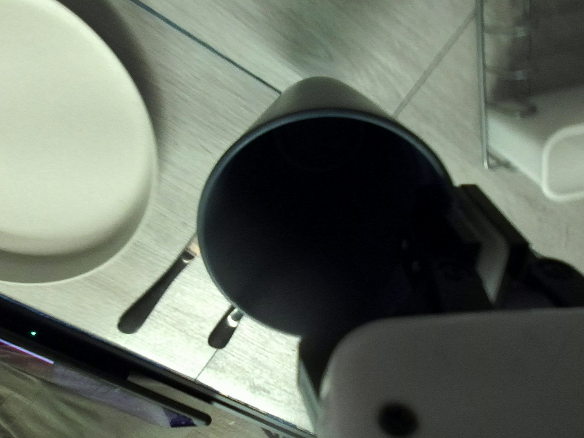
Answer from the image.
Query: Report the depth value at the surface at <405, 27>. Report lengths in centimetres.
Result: 31.2
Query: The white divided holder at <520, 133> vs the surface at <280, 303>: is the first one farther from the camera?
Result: yep
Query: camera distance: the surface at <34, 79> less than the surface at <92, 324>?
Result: yep
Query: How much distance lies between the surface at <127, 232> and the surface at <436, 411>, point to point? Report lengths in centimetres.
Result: 33.9
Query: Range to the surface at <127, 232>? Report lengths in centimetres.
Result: 36.8
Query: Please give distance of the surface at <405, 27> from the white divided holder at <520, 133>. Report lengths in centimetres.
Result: 10.7
